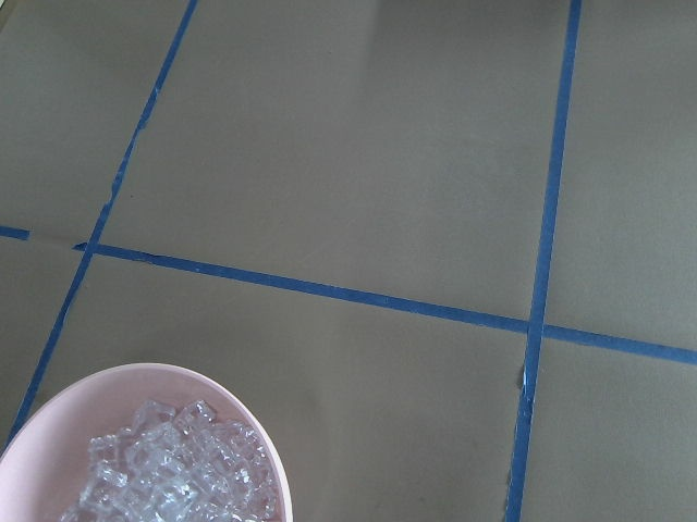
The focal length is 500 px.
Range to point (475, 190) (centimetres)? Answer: Approximately 43.5 cm.
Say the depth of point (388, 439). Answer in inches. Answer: Approximately 14.9 in.
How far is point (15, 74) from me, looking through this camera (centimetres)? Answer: Approximately 57.0 cm.
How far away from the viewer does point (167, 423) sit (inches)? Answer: Approximately 14.4 in.
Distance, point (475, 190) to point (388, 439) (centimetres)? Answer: Approximately 21.8 cm.
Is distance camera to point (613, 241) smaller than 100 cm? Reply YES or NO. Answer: YES.
